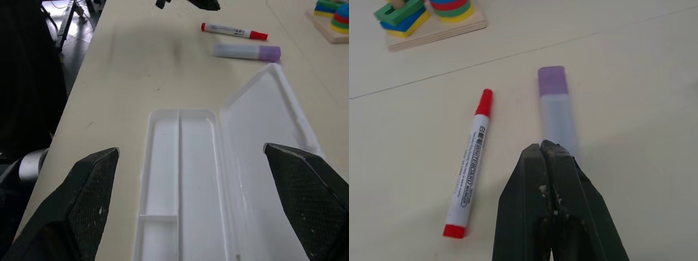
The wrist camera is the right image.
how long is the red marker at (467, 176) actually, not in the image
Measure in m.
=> about 0.134 metres
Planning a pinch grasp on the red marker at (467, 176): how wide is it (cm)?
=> about 1.6 centimetres
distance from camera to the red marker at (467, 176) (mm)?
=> about 170 millimetres
